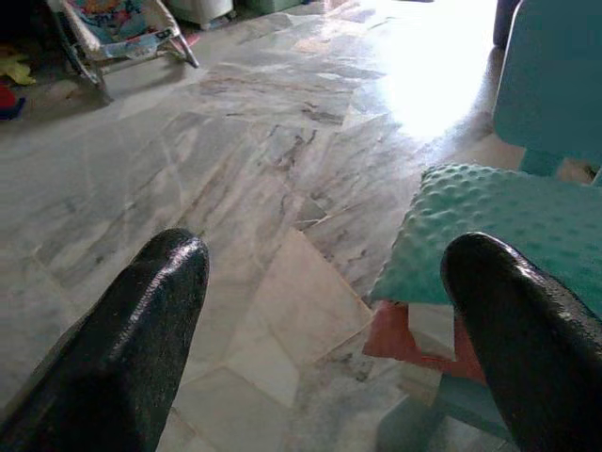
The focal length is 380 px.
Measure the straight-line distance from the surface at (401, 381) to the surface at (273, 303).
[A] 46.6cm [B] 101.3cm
[A] 46.6cm

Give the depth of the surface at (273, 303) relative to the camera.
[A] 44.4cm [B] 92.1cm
[B] 92.1cm

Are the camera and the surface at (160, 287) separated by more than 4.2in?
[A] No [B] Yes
[A] No

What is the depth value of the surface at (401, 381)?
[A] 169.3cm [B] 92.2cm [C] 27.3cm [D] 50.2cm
[D] 50.2cm

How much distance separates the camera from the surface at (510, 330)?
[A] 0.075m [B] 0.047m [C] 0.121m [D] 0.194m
[A] 0.075m

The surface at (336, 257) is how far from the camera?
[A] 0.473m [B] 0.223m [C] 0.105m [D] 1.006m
[D] 1.006m

